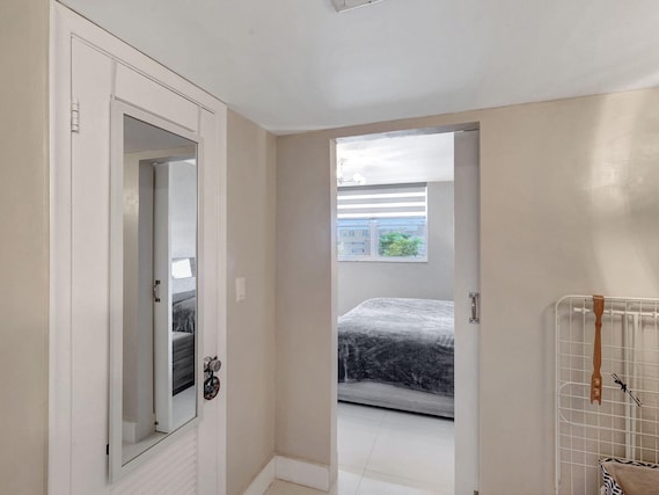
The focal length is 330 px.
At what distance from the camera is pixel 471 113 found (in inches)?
67.2

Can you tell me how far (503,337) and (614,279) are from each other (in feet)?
1.79

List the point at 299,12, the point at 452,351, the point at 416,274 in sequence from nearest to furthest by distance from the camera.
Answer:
the point at 299,12, the point at 452,351, the point at 416,274

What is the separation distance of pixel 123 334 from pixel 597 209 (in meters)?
2.04

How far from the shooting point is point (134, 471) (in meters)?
1.22

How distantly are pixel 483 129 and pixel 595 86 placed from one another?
1.52 feet

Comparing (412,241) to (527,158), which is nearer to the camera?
(527,158)

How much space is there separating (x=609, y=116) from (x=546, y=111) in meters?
0.26

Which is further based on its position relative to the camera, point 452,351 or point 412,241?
point 412,241

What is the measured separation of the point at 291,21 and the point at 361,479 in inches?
95.6

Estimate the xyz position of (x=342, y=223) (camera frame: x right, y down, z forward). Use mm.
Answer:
(214, -397, 5411)

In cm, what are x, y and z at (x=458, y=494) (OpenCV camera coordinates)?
(72, 137, 182)

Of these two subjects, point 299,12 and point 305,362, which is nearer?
point 299,12

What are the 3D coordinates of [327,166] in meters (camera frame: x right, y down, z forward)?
(-0.01, -0.50, 2.02)

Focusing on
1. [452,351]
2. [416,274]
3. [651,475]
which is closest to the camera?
[651,475]

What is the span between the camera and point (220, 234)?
5.42 ft

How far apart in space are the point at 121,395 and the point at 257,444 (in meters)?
1.09

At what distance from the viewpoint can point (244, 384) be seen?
6.06 ft

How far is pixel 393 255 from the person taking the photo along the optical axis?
5.11 m

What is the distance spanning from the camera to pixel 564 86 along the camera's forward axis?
1432 mm

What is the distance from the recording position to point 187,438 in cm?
145

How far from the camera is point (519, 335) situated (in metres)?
1.62

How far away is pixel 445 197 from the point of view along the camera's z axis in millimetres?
4773
